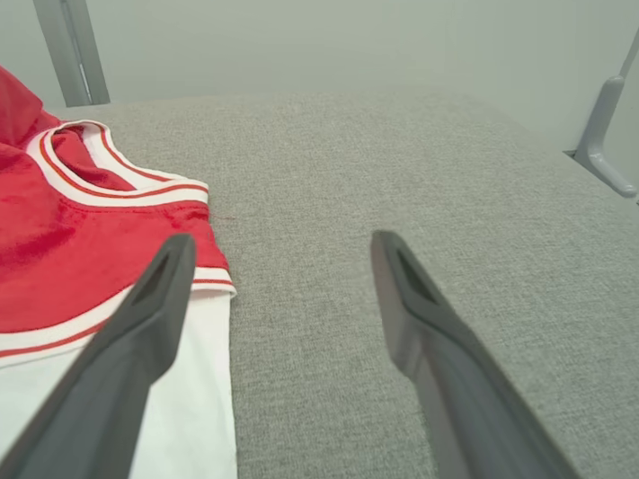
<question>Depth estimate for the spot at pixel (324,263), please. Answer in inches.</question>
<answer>9.9</answer>
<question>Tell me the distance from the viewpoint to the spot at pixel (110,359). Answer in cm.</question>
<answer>7.2</answer>
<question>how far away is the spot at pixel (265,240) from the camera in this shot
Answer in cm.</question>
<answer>26.1</answer>
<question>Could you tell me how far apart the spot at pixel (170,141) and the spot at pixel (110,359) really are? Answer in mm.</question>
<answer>299</answer>
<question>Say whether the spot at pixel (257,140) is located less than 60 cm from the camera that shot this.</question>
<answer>Yes.</answer>
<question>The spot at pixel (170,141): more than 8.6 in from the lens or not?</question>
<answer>Yes.</answer>
